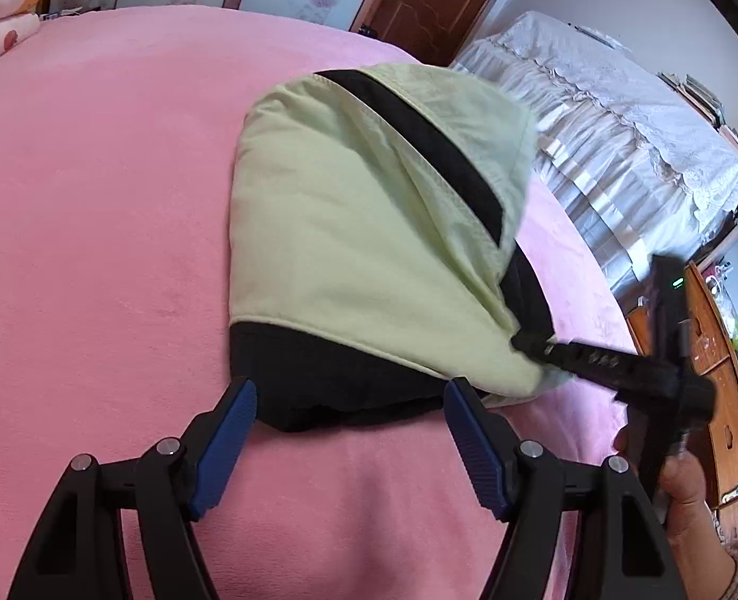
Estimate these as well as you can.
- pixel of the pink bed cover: (84, 205)
